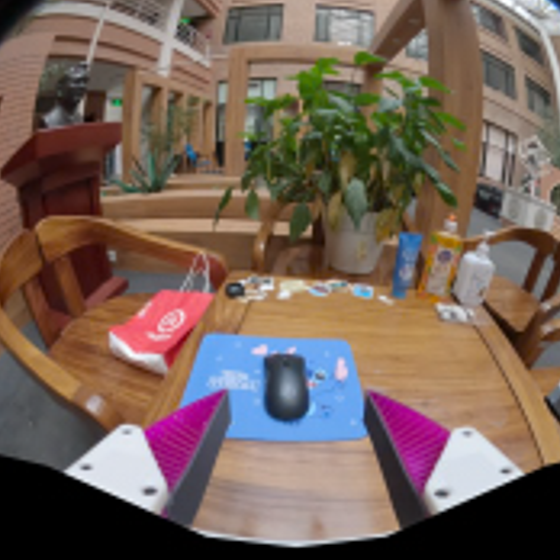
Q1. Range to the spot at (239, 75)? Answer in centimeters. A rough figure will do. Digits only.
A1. 364

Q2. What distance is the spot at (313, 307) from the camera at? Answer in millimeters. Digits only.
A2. 595

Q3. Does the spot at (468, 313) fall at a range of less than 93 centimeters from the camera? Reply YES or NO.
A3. YES

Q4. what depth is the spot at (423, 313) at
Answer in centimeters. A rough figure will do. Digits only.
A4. 58

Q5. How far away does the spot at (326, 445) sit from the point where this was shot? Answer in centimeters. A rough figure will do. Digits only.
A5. 30

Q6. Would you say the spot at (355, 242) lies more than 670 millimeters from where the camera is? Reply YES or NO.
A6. YES

